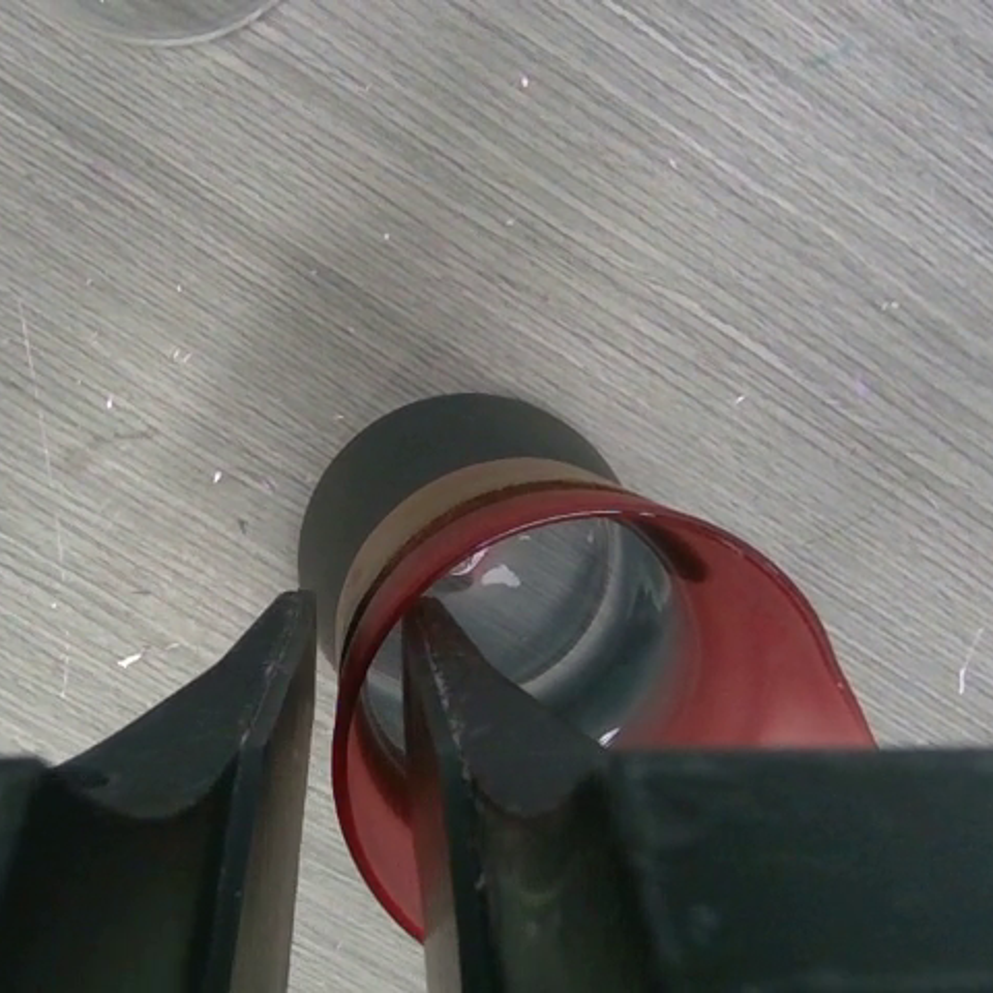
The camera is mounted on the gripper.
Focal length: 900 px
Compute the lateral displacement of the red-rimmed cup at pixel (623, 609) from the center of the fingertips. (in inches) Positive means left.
-2.9
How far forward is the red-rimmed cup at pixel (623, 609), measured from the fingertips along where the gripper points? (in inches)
2.3
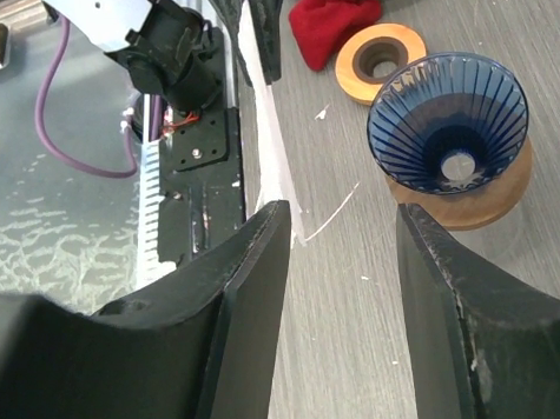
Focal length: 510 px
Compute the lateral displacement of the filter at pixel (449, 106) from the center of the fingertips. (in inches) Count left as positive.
-2.8
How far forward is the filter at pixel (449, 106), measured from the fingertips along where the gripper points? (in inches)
6.4
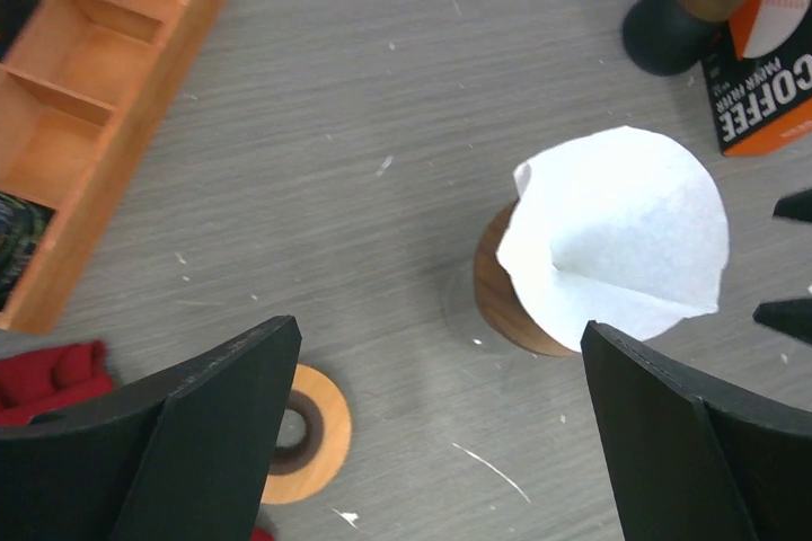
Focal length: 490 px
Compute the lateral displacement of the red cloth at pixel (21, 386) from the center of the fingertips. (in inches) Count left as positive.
+11.5
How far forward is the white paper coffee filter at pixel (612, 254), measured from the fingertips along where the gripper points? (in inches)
3.7
